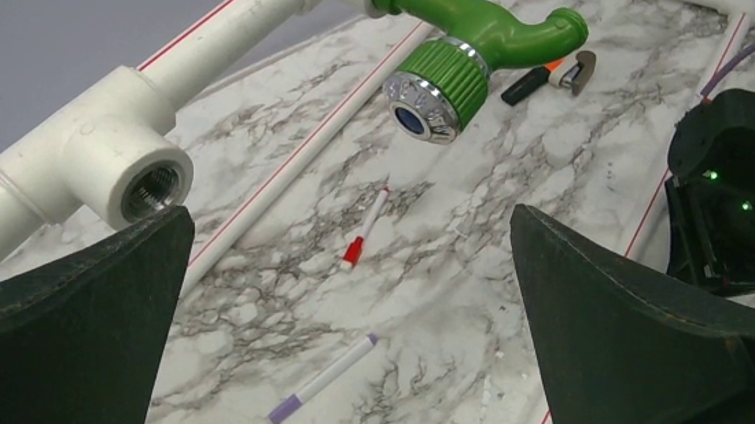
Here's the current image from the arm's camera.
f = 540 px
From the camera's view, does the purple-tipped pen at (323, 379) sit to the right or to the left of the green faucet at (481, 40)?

left

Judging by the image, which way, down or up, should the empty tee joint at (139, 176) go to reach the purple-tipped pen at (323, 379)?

down

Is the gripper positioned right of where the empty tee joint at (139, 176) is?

yes

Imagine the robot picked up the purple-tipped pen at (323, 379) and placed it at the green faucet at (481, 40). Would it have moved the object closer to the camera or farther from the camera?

closer

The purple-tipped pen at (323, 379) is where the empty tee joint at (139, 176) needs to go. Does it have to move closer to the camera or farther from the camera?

farther

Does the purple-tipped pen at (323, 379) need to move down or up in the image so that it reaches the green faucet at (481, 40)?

up

